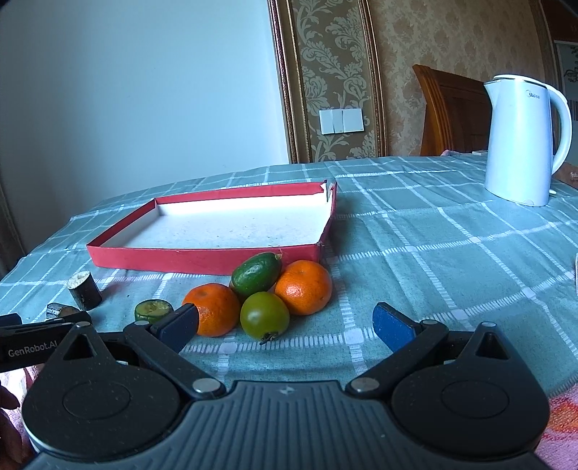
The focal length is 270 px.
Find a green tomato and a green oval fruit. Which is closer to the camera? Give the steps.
Green tomato: pixel (264, 315), depth ≈ 18.0 cm
Green oval fruit: pixel (255, 273), depth ≈ 20.2 cm
Depths: 18.0 < 20.2
Closer to the camera: green tomato
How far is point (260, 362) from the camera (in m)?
0.171
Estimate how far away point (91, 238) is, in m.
0.428
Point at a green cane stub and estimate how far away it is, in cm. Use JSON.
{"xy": [152, 309], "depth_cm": 19.0}
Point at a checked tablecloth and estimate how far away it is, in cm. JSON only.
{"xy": [434, 253], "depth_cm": 26.0}
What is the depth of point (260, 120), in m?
0.909
